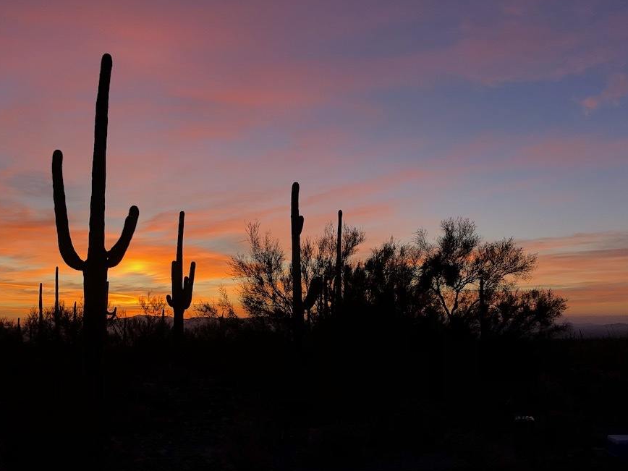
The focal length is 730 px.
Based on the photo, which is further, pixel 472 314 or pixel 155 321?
pixel 155 321

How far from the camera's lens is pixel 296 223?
73.8 ft

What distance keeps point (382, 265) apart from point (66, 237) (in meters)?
12.0

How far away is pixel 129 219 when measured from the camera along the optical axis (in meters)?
14.9

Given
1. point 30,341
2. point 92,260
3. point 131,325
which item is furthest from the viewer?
point 131,325

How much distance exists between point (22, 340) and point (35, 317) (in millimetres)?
6632

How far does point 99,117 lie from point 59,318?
10105 mm

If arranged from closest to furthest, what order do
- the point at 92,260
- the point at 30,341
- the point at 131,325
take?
the point at 92,260 < the point at 30,341 < the point at 131,325

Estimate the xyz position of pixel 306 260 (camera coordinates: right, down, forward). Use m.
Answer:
(-0.25, 0.82, 24.33)

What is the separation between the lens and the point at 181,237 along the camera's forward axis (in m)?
28.2

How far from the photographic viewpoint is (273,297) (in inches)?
922

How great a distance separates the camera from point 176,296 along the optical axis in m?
26.7

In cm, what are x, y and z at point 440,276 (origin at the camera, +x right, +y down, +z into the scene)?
(425, 136, 2451)

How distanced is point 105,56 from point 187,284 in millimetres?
13414

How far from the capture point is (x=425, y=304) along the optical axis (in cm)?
2263

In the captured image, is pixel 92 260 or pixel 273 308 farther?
pixel 273 308

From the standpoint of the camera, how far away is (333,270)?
2442 centimetres

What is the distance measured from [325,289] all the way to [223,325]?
4.31 m

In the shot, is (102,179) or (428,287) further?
(428,287)

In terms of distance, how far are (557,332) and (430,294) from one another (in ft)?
15.2

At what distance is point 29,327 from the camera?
25730 mm

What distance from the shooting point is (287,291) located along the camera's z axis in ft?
76.4

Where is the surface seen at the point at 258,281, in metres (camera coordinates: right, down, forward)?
(-1.80, 1.49, 23.84)
